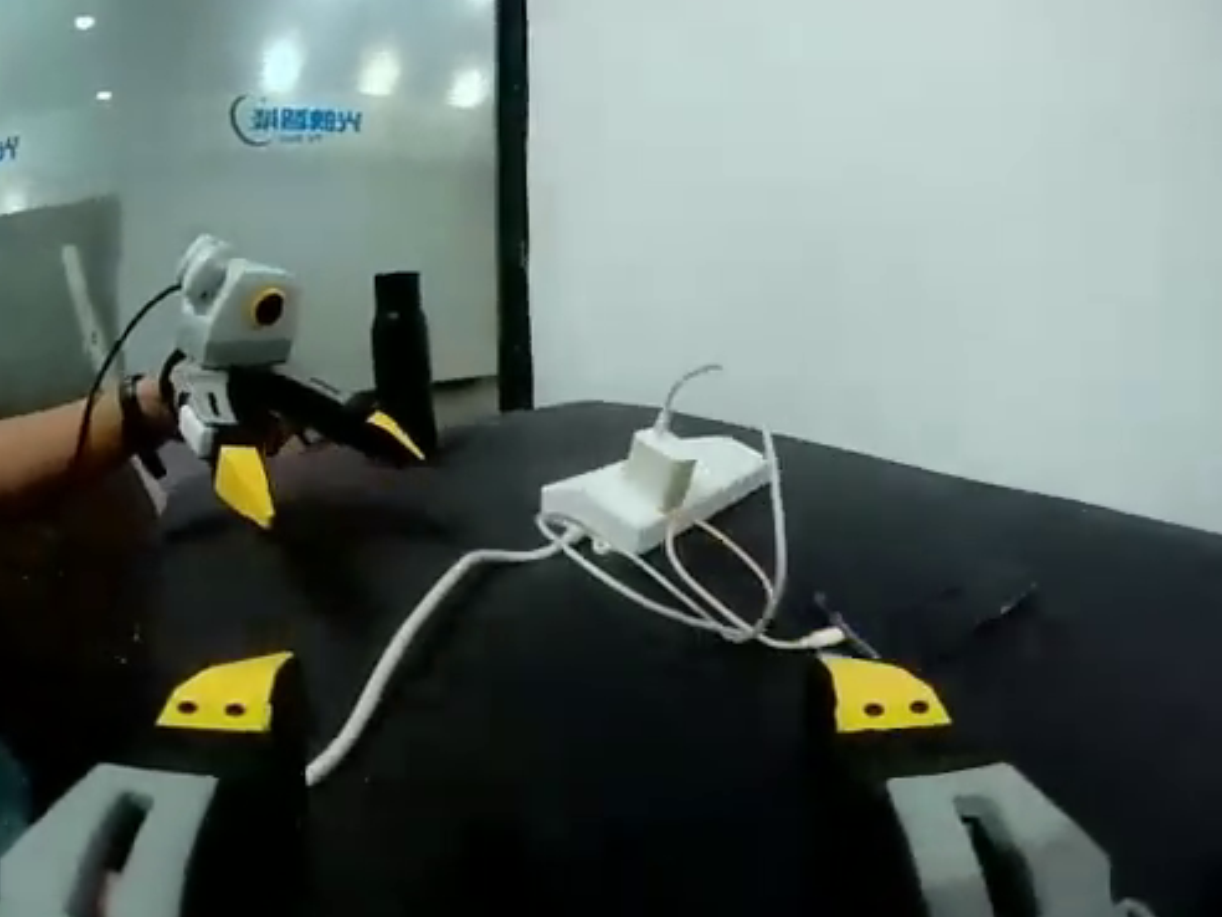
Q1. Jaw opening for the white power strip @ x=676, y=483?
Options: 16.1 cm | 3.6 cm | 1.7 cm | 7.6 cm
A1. 7.6 cm

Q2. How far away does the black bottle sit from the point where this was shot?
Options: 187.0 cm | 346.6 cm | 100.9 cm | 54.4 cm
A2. 54.4 cm

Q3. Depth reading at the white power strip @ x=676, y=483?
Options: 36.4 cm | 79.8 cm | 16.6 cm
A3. 36.4 cm

